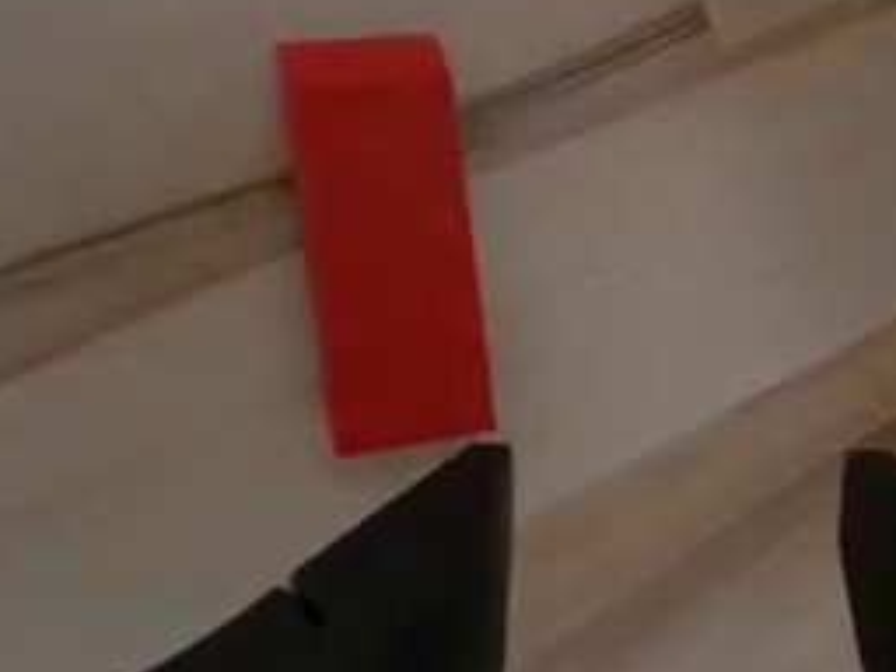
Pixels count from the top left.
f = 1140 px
Input: What depth would a depth sensor at the camera report for the red eraser? Reply in plain English.
Output: Seen from the camera, the red eraser lies at a depth of 0.136 m.
Input: Let me know the length of the red eraser. Reply in plain English.
Output: Tip to tip, the red eraser measures about 0.050 m.
Input: To grasp the red eraser, what opening width is needed? Reply in plain English.
Output: Width-wise, the red eraser comes in at 0.020 m.
